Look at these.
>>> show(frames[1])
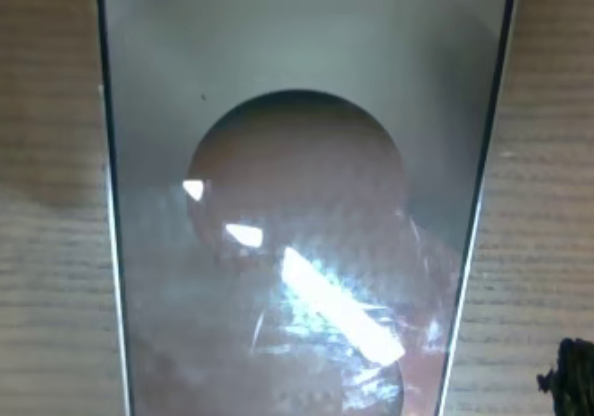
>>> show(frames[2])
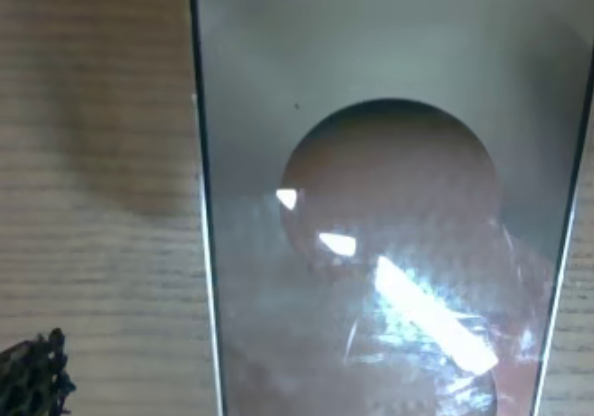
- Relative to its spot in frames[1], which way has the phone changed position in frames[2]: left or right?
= right
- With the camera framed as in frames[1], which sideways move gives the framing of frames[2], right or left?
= left
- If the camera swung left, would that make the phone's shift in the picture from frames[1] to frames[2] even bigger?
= yes
